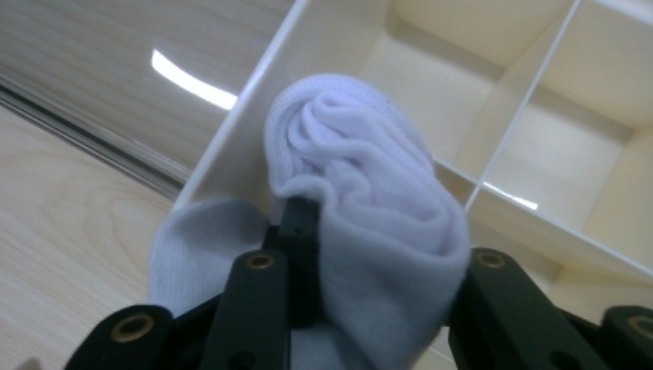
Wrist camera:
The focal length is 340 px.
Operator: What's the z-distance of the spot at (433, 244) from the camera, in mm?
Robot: 74 mm.
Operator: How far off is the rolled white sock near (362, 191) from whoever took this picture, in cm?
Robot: 7.9 cm.
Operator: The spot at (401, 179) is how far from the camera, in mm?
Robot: 78 mm.
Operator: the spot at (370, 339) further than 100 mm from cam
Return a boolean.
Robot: False
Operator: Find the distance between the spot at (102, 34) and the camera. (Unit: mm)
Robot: 162 mm.
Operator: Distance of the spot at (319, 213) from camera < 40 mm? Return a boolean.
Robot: False
